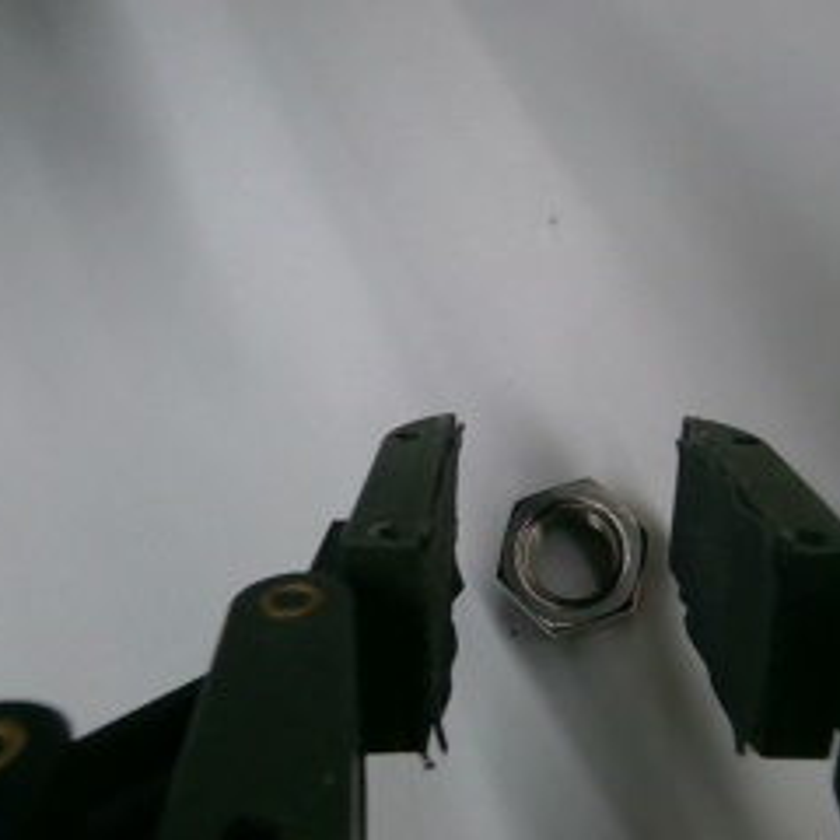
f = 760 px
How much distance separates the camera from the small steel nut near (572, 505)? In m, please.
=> Along the camera's viewing axis, the small steel nut near (572, 505) is 0.112 m out.
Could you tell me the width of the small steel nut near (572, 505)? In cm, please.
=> The breadth of the small steel nut near (572, 505) is about 2.1 cm.
